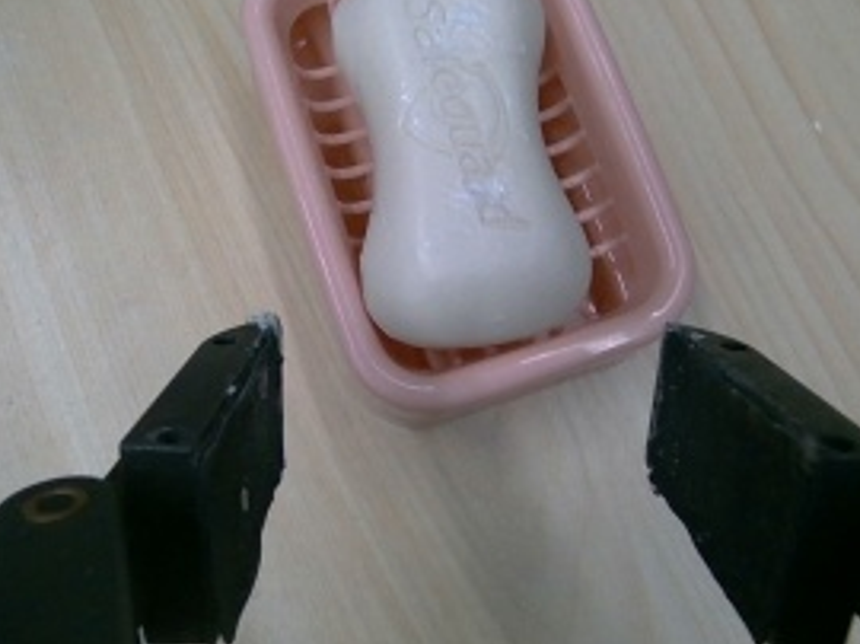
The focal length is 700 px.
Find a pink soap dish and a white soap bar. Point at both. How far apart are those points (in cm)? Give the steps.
Pink soap dish: pixel (431, 384), depth ≈ 15.4 cm
White soap bar: pixel (473, 263), depth ≈ 14.5 cm
Offset across the image ≈ 2.7 cm
Depth offset = 15.4 - 14.5 = 0.9 cm
Straight-line distance = √(offset across the image² + depth offset²) = √(2.7² + 0.9²) = 2.8 cm
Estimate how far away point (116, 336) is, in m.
0.186
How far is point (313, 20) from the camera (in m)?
0.170
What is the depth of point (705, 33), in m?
0.208
